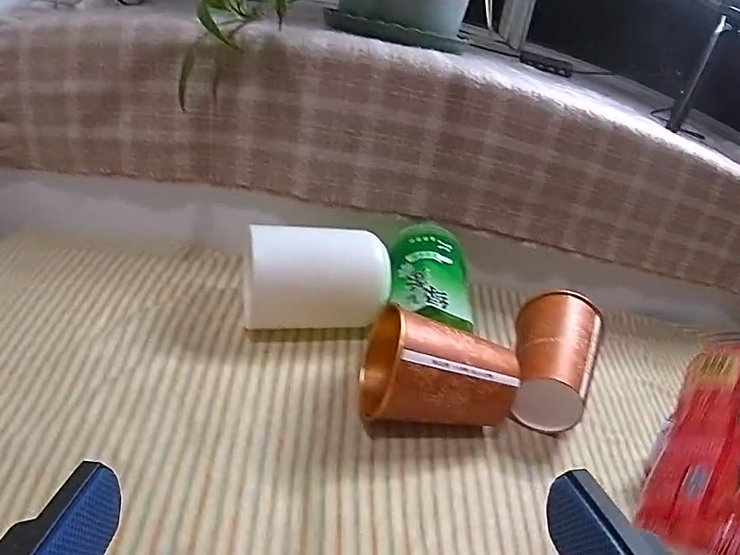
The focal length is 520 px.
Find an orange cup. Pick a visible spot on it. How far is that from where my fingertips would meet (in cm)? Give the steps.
Where the fingertips would meet: pixel (325, 458), depth: about 13.1 cm
Orange cup: pixel (427, 370), depth: about 28.7 cm
Forward = object depth - fingertip depth = 28.7 - 13.1 = 15.6 cm
Right of the fingertips: about 5.6 cm
Down from the fingertips: about -0.8 cm
Distance = sqrt(forward^2 + right^2 + down^2) = sqrt(15.6^2 + 5.6^2 + (-0.8)^2) = 16.6 cm
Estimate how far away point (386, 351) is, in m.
0.343
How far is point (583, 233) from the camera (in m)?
0.433
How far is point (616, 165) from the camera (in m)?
0.391
